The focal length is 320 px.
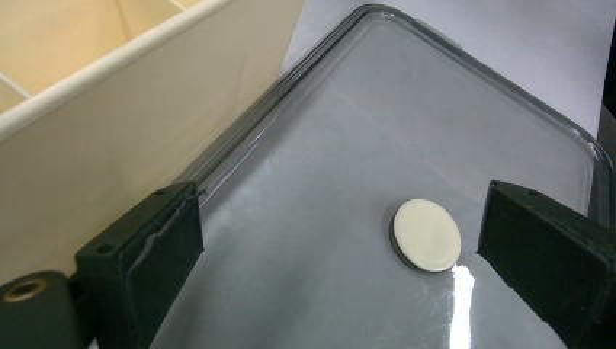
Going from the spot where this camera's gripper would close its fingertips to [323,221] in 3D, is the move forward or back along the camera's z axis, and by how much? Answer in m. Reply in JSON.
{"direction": "forward", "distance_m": 0.028}

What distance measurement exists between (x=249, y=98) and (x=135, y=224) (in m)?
0.10

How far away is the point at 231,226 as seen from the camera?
0.426 ft

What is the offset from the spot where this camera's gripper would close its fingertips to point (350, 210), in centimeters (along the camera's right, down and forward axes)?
(1.0, 0.9, 3.5)

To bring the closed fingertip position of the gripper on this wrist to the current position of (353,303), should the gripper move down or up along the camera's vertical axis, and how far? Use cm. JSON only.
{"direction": "down", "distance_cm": 4.5}

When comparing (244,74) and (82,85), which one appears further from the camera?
(244,74)

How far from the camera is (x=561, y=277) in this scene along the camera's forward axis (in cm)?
6.4

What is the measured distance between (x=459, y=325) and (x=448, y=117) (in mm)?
120

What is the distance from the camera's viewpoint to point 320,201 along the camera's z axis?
146 mm

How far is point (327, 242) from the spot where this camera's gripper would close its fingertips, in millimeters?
33

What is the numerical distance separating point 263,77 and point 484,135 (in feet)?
0.47

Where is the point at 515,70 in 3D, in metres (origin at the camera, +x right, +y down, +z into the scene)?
(0.161, -0.081, 0.243)

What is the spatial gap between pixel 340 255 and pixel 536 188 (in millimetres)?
137

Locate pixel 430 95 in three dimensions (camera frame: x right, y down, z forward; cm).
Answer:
(7.8, -5.1, 20.1)

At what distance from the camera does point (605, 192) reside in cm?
19.9

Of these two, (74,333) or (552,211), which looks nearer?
(74,333)

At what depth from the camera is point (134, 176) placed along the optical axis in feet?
0.32

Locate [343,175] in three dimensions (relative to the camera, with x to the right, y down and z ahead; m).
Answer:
(0.017, 0.000, 0.156)

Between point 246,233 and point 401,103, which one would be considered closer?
point 246,233

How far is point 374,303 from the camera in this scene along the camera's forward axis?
0.13 meters

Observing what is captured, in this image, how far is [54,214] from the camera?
0.247 ft

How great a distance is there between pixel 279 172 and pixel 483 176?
0.12 metres

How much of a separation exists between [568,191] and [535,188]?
28 mm

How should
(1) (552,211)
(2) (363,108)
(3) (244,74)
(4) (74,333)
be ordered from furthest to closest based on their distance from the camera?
(2) (363,108)
(3) (244,74)
(1) (552,211)
(4) (74,333)

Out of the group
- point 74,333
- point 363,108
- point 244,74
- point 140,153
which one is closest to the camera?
point 74,333

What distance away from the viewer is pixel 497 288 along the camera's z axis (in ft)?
0.49

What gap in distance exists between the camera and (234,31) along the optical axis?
95 millimetres
